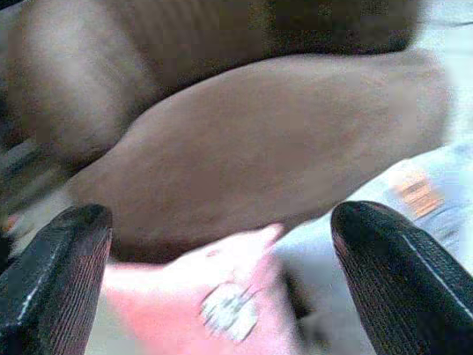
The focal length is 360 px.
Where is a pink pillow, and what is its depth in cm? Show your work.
Position in the image: (210, 316)
Opposite edges: (141, 341), (290, 311)
Span in the image = sqrt((290 - 141)^2 + (341 - 311)^2) = 152 px
True span ≈ 22.1 cm
Depth = focal length * true span / span in the image = 360 * 22.1 / 152 = 52.3 cm
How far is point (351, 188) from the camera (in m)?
0.503
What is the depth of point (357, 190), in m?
0.501
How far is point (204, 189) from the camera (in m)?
0.555
